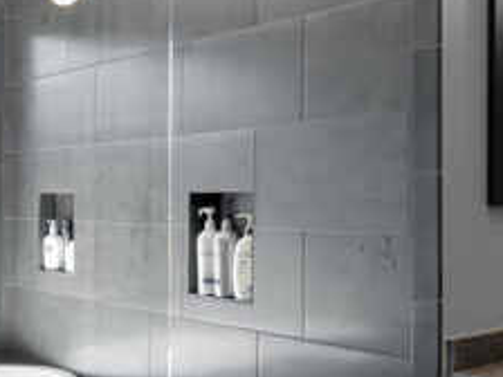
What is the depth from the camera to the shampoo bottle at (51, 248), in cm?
158.4
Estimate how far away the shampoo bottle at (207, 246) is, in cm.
241.6
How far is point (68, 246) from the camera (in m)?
1.624
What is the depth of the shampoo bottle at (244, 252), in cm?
231.8
